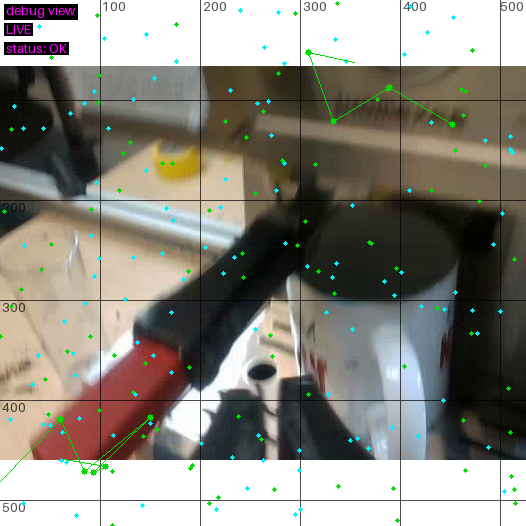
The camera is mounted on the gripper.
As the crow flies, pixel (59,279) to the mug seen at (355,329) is 21 cm.
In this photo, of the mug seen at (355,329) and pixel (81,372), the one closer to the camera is the mug seen at (355,329).
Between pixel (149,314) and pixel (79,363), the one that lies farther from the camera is pixel (79,363).
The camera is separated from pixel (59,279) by 41 cm.
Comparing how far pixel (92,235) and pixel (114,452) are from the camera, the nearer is pixel (114,452).
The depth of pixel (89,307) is 45 cm.
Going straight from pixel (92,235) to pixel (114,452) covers 50 cm.
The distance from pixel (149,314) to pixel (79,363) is 27 cm.
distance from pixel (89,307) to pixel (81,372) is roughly 5 cm
